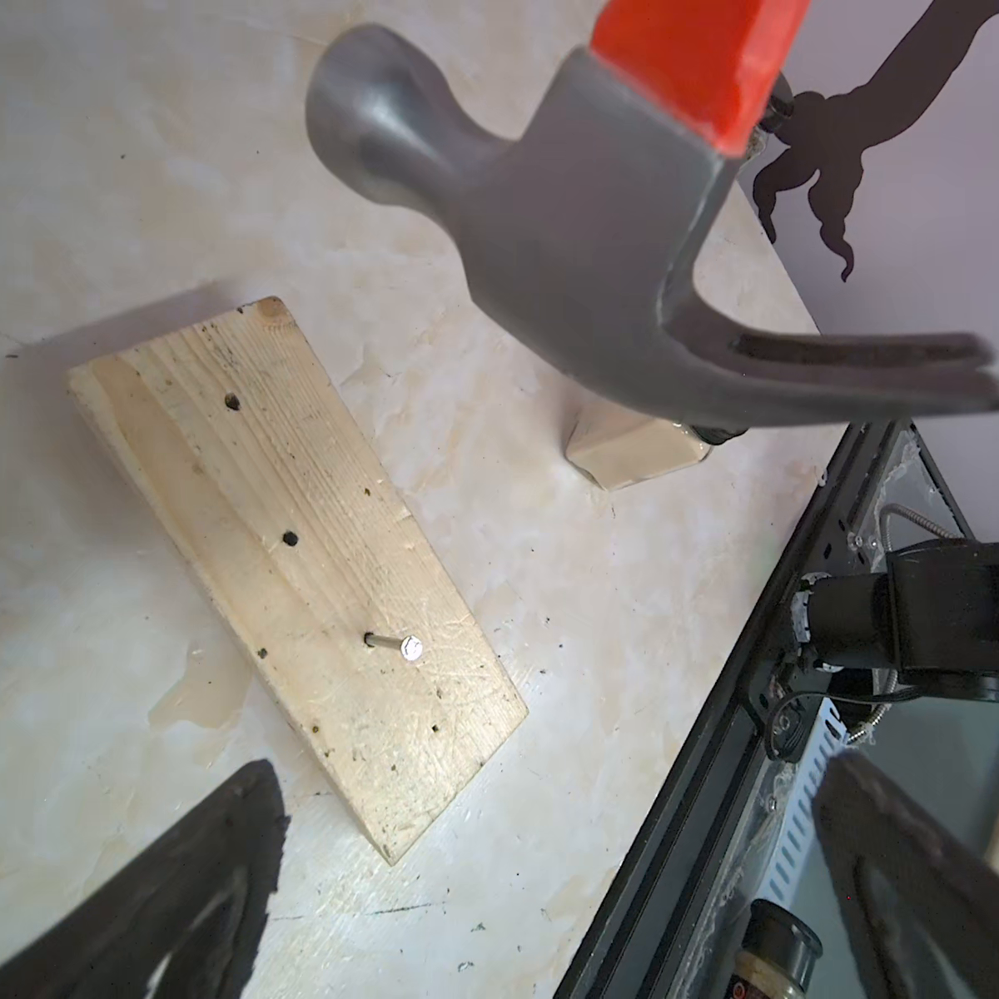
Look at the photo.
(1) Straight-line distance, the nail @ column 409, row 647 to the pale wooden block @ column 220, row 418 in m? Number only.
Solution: 0.108
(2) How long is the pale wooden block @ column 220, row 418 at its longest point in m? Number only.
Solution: 0.200
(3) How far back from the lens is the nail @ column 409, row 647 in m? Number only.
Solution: 0.223
